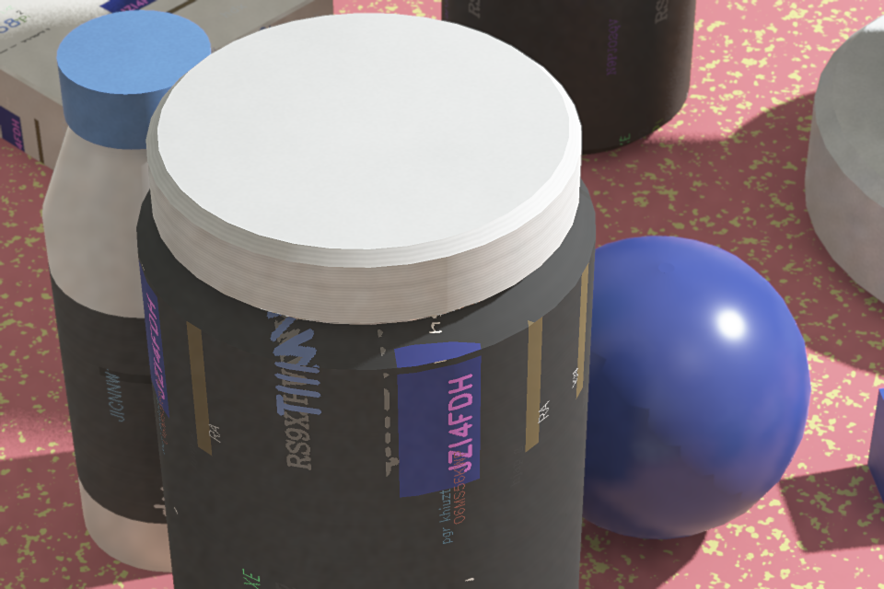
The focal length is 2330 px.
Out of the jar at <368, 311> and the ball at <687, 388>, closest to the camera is the jar.
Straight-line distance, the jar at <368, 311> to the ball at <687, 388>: 0.136 metres.
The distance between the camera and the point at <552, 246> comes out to 0.376 metres.
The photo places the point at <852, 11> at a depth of 0.697 metres.
